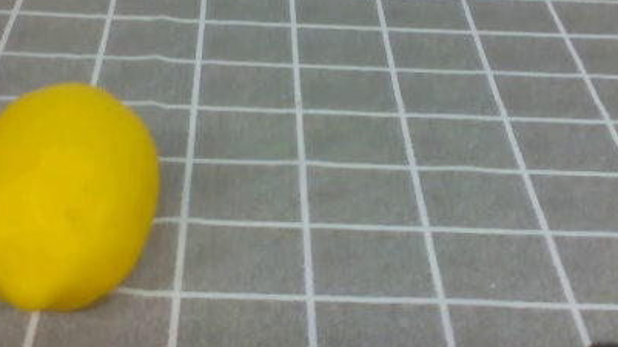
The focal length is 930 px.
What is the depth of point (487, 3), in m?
0.41
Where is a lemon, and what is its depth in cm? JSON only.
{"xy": [54, 195], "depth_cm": 25.5}
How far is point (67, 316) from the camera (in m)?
0.27
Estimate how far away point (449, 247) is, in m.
0.30
